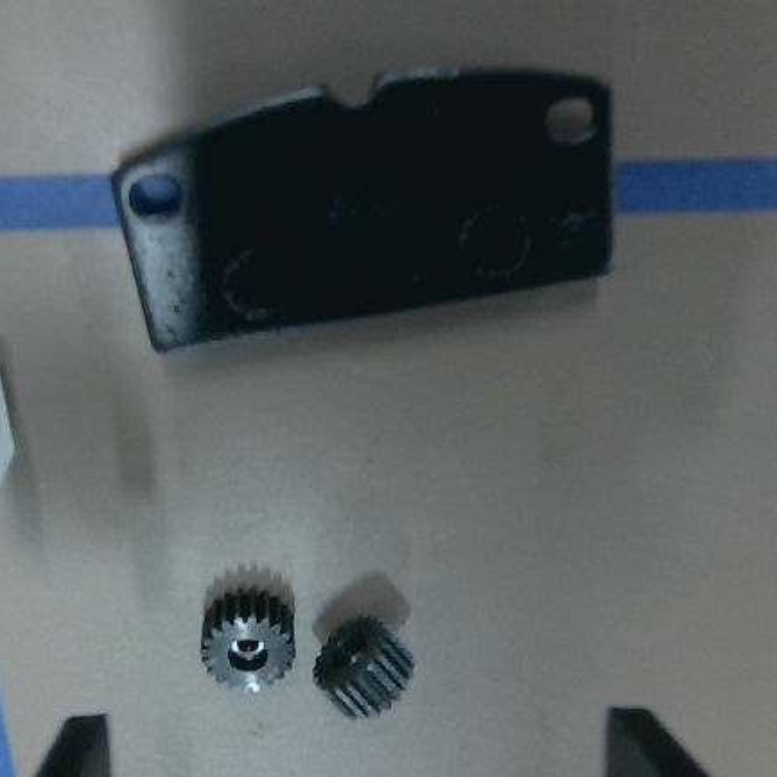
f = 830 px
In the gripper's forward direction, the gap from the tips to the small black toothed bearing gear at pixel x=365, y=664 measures 3.1 centimetres.
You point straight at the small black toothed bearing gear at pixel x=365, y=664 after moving 0.5 centimetres right and 0.1 centimetres up.
